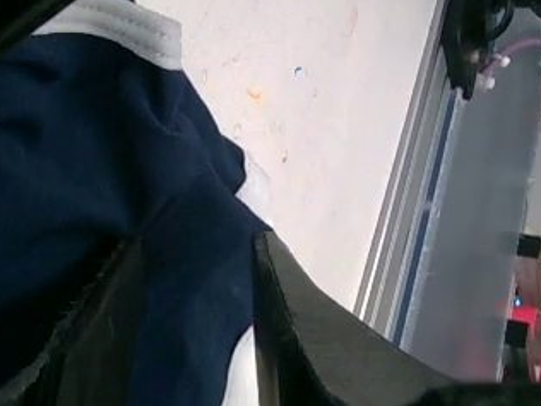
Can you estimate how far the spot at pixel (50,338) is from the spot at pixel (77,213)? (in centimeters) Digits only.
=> 2.8
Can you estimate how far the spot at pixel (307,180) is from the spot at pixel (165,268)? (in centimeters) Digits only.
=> 11.7
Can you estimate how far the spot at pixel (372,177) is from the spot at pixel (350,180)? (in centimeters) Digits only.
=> 3.2
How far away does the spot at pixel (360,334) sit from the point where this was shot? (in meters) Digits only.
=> 0.092
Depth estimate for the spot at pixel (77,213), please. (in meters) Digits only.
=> 0.111
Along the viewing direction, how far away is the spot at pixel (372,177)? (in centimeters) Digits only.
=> 32.3
